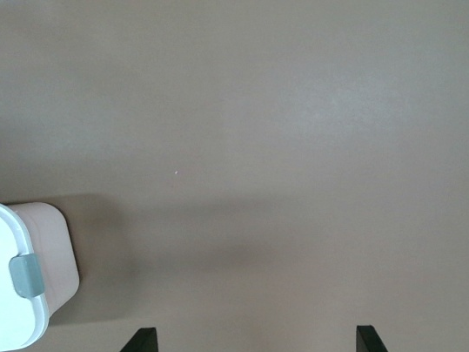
How far are the box at (x=38, y=261) and the clip at (x=25, y=277) from each other (mm)?
31
How long is the clip in actual size (mm)?
67
What's the depth of the clip in this frame (mm)?
494
